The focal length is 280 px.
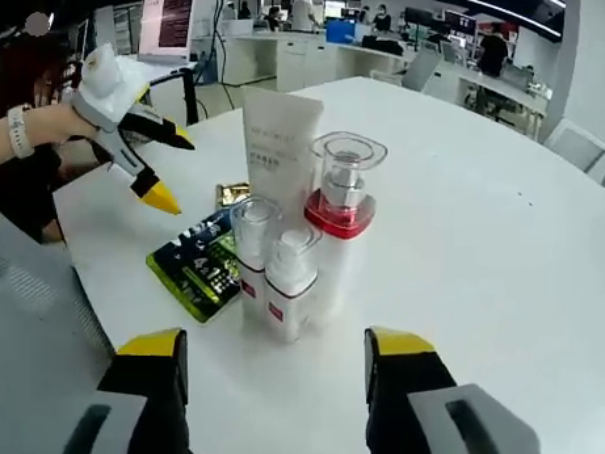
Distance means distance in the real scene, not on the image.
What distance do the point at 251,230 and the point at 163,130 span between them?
0.801ft

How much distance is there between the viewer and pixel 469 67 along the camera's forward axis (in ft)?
8.72

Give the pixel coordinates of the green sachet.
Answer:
[198,268]

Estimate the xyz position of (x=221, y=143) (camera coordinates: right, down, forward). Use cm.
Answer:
(-15.6, -16.1, 50.2)

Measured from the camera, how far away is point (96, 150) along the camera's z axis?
0.24 metres

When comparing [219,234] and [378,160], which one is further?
[219,234]

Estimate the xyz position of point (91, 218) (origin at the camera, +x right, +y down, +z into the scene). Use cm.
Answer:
(-31.1, -0.8, 32.5)

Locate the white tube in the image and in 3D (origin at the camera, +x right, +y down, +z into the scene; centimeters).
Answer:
(280,156), at (-1.4, -4.3, 16.8)

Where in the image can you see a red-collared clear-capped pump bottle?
[341,202]

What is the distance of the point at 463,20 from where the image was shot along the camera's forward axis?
9.918 ft

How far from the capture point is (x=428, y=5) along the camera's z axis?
3468mm

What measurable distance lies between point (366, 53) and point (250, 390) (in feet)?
9.59

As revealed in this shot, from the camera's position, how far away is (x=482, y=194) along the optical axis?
421 mm

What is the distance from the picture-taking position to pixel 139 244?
0.30m

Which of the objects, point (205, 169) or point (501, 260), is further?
point (205, 169)

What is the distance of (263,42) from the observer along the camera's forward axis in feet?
9.69

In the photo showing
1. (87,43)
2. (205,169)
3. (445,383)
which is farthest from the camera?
(87,43)

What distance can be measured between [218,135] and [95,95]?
1.138 feet

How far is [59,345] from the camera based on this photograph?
0.586ft

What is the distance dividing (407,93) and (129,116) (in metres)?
0.95
